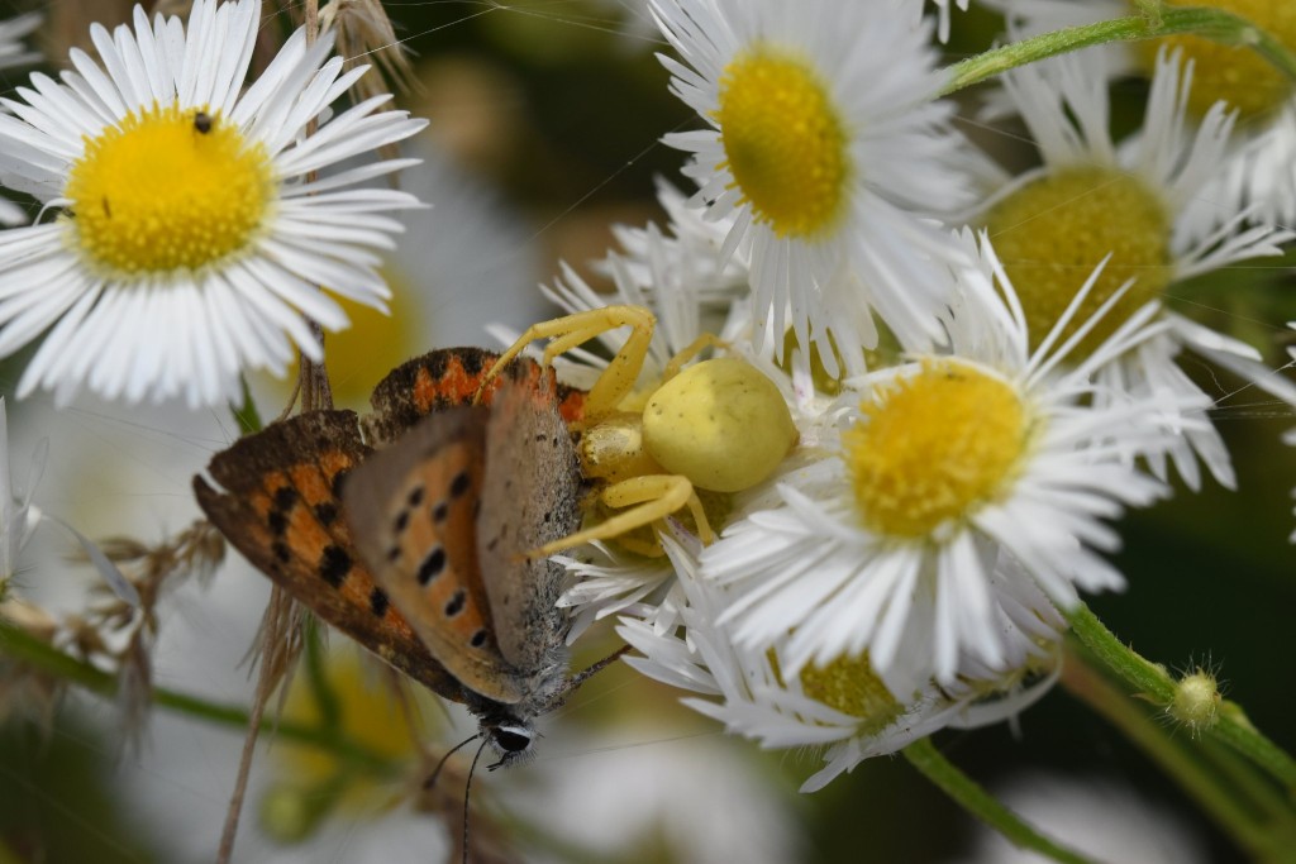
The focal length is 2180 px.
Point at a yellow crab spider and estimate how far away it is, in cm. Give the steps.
Pixel: (666, 428)
Endpoints: (505, 353), (770, 472)
Apparent size = sqrt((770 - 505)^2 + (472 - 353)^2) = 290 px
True size: about 1.2 cm
Depth = focal length * true size / apparent size = 2180 * 1.2 / 290 = 9.0 cm
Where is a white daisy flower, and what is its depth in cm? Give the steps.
Pixel: (947, 496)
Endpoints: (748, 648), (1168, 325)
Apparent size = sqrt((1168 - 748)^2 + (648 - 325)^2) = 530 px
True size: about 2.0 cm
Depth = focal length * true size / apparent size = 2180 * 2.0 / 530 = 8.2 cm
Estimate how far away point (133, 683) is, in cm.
10.3
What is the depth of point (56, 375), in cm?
8.4
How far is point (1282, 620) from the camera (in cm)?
11.2
